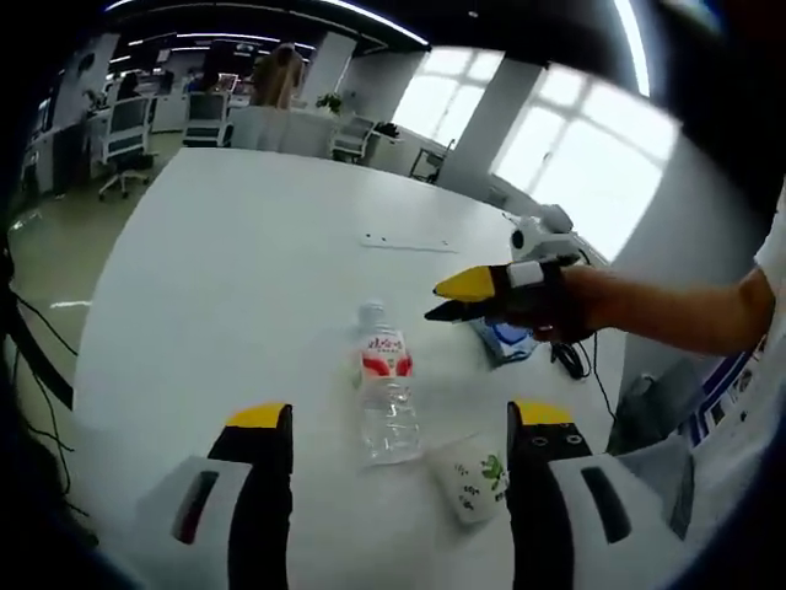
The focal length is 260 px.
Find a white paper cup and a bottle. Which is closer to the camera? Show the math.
White paper cup: at (468, 466), depth ≈ 16.6 cm
Bottle: at (388, 420), depth ≈ 19.1 cm
Compare the depths: 16.6 < 19.1
Closer to the camera: white paper cup
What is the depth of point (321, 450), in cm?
18.3
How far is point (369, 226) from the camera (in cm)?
54.7
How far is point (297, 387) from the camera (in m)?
0.221
